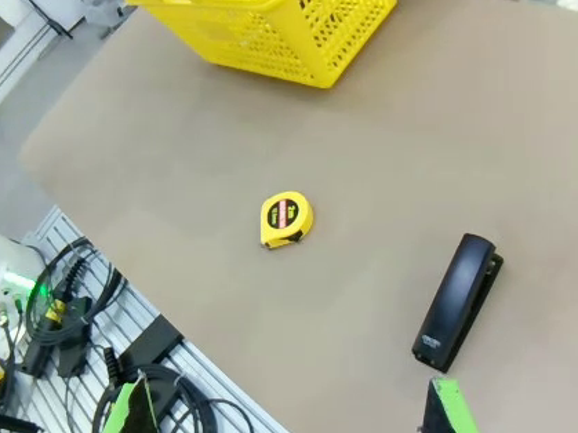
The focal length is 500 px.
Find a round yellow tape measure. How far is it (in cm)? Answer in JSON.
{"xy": [287, 213], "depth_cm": 54.9}
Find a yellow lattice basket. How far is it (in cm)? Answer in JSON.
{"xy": [284, 2], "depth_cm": 48.6}
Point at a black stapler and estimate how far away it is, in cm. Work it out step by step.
Pixel: (473, 268)
Endpoints: (426, 363), (488, 240)
Span in pixels = √((488 - 426)² + (363 - 240)²) = 138 px
Actual span ≈ 11.5 cm
Distance from the camera = focal length · actual span / span in pixels = 500 · 11.5 / 138 = 41.7 cm
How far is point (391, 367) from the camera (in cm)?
43.4
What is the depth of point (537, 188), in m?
0.445
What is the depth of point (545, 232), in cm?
42.2
